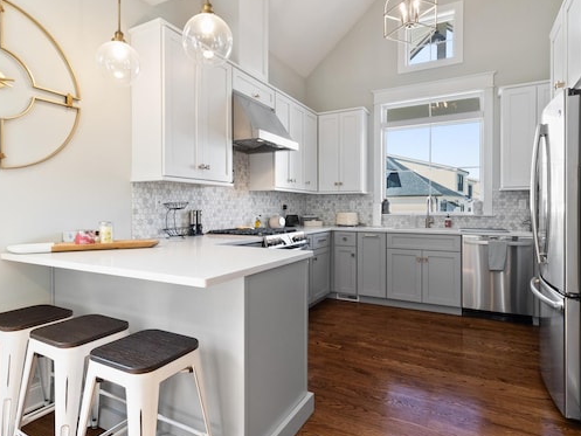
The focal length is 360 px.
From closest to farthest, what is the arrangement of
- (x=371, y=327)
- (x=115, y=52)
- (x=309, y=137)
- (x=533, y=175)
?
(x=115, y=52)
(x=533, y=175)
(x=371, y=327)
(x=309, y=137)

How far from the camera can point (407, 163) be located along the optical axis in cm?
503

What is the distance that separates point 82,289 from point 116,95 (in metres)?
1.39

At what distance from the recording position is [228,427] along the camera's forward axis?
151 cm

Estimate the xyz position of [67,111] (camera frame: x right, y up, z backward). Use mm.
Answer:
(-1394, 663, -2200)

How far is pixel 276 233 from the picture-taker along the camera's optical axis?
347 cm

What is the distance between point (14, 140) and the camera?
1.94 metres

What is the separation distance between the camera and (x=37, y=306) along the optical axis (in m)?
1.84

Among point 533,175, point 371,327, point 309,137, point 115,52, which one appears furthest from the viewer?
point 309,137

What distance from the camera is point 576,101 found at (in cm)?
200

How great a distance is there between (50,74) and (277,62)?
3.28 metres

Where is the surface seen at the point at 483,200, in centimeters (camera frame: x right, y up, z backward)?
(230, 21, -451)

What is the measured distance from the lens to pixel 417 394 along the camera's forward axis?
2280 mm

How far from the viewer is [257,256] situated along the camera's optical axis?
5.80 ft

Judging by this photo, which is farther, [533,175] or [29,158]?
[533,175]

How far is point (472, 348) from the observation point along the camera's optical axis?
3066 millimetres

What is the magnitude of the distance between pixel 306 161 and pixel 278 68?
4.37 feet

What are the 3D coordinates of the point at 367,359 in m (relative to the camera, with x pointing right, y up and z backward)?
(0.58, -1.08, -2.80)

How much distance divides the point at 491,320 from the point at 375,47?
3.70 meters

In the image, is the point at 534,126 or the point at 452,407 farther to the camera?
the point at 534,126

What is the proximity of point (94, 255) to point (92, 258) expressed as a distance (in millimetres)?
144

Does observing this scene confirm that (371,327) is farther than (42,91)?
Yes

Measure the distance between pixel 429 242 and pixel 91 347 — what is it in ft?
11.8
